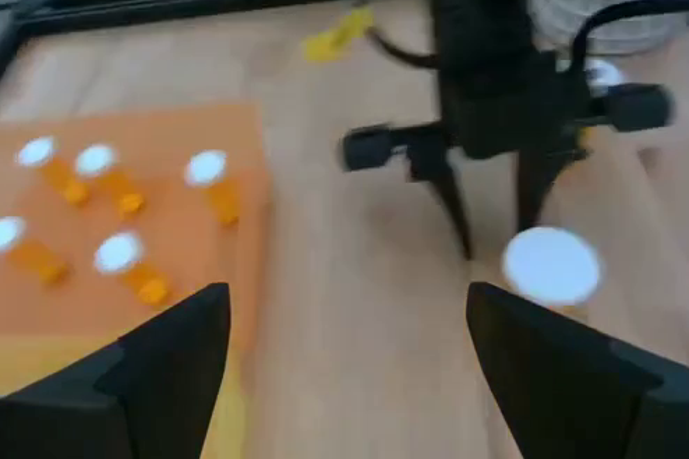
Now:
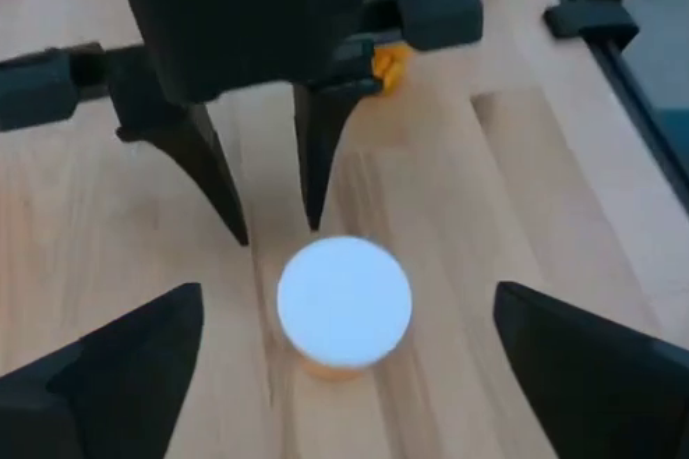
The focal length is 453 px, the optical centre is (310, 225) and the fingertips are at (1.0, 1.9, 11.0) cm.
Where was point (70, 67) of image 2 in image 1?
[391, 136]
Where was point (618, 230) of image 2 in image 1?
out of view
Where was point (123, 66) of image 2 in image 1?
[416, 135]
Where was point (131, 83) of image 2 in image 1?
[420, 145]
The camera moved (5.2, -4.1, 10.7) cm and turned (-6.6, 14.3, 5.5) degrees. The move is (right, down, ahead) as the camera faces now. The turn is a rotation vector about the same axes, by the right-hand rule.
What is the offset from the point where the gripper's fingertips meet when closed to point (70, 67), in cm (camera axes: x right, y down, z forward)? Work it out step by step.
Match in image 1: (391, 136)
Lens distortion: small
Without the rotation = (391, 136) rotated by (6.6, -14.3, -5.5) degrees = (266, 79)
Shift in x = 266 - 70 = 196 px
Pixels from centre = 266 - 310 = -44 px
Depth = (focal length * move right - pixels from centre * move ahead) / shift = (453 * 5.2 - (-44) * 10.7) / 196 = (2355.6 - (-470.8)) / 196 = 2826.4 / 196 = 14.4 cm
Right of the camera = (x - centre x) * depth / focal length = (70 - 310) * 14.4 / 453 = -7.6 cm
Down from the camera = (y - centre y) * depth / focal length = (67 - 225) * 14.4 / 453 = -5.0 cm
Offset = (right, down, depth) - fingertips = (-7.6, -5.0, 14.4) - (1.0, 1.9, 11.0) = (-8.6, -6.9, 3.4) cm
Between the fingers? no
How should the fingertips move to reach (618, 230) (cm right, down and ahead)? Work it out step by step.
Match in image 1: out of view, so can't triangulate
Depth ~ 22.9 cm
Right of the camera ~ 15.8 cm
Down from the camera ~ 0.3 cm
Offset = (right, down, depth) - fingertips = (15.8, 0.3, 22.9) - (1.0, 1.9, 11.0) = (14.8, -1.6, 11.9) cm
Between the fingers? no
